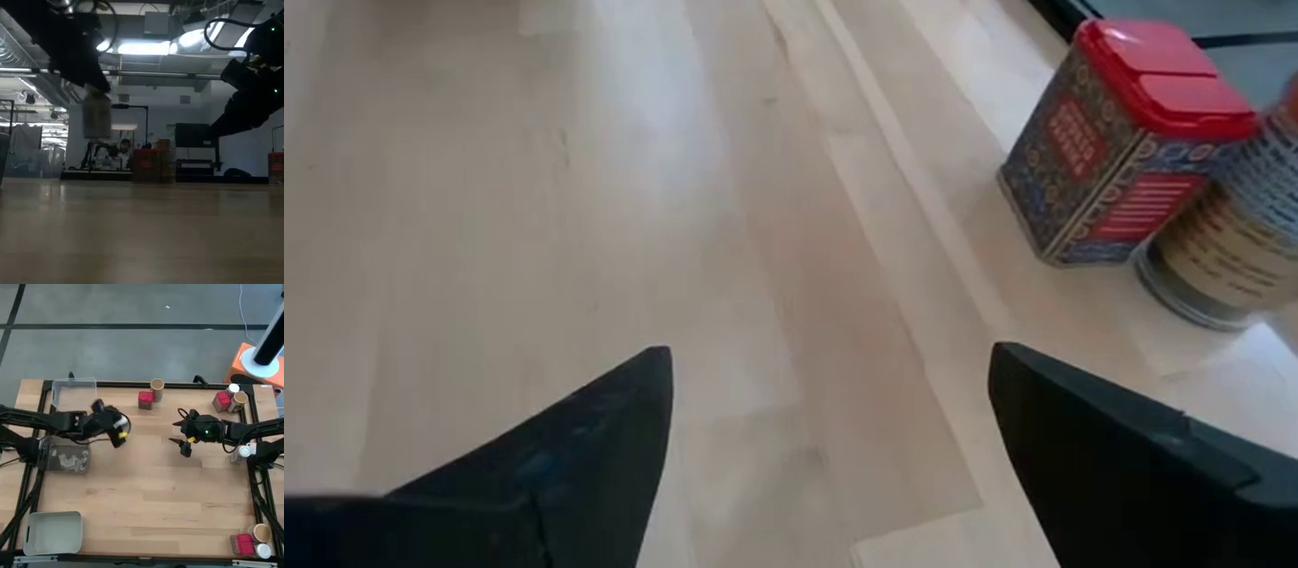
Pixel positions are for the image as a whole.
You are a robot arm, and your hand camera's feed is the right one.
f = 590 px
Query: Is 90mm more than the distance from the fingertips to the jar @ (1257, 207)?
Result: no
